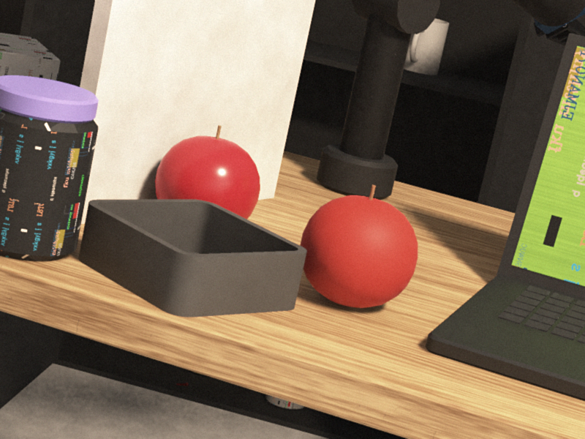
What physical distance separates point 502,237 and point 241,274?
444 mm

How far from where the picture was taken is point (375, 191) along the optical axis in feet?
4.673

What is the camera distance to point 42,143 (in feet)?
3.302

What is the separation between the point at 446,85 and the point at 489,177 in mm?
440

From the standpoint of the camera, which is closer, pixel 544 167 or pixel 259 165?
pixel 544 167

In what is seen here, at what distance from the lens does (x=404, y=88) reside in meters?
2.778

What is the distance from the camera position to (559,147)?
1.212 meters

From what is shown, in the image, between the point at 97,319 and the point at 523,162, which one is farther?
the point at 523,162

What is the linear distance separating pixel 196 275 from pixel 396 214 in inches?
6.39

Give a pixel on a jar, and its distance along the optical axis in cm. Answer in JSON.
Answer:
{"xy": [44, 165], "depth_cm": 101.1}

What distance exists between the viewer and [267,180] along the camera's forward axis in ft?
4.395

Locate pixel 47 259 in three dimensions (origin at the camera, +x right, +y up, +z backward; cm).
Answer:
(-16.2, -2.6, -103.7)

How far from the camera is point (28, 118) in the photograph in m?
1.006

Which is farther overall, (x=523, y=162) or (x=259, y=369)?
(x=523, y=162)

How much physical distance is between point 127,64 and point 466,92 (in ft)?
4.884

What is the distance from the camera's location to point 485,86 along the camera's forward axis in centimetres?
268.0

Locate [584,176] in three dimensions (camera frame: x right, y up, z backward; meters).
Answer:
(0.225, 0.033, -1.204)

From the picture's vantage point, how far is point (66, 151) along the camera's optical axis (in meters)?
1.015
